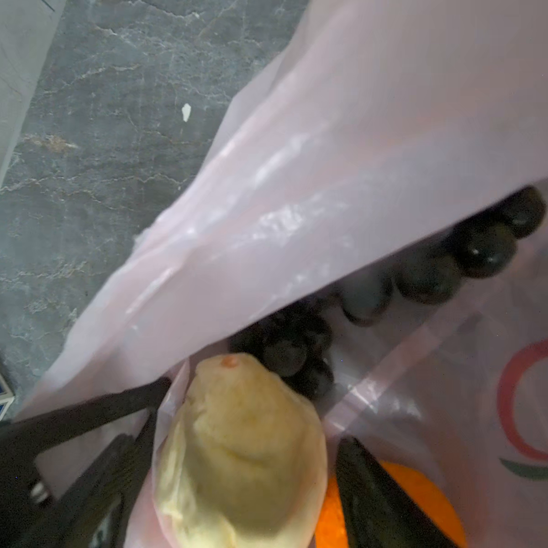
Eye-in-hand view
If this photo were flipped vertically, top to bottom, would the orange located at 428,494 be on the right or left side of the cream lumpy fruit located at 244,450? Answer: Right.
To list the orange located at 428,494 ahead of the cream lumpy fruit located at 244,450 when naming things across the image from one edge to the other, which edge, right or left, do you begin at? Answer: Right.
